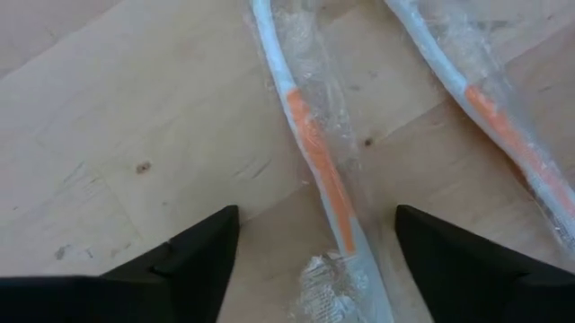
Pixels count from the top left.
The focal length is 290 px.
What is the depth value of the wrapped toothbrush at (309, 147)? around 10.0 cm
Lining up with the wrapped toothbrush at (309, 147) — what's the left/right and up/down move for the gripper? 0.3 cm left and 2.7 cm up
